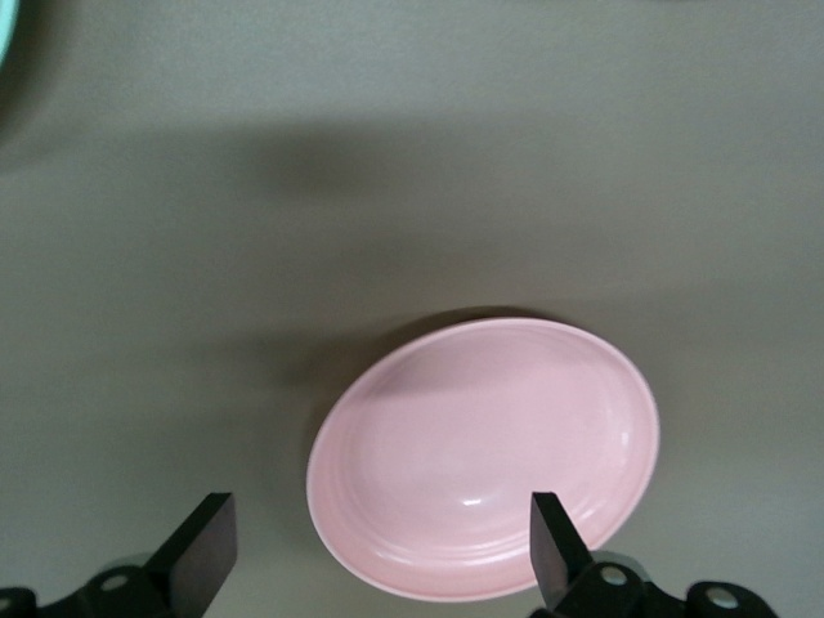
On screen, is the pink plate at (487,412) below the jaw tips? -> No.
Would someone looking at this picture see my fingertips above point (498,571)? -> Yes.
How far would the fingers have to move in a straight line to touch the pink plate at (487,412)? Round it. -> 0.13 m.
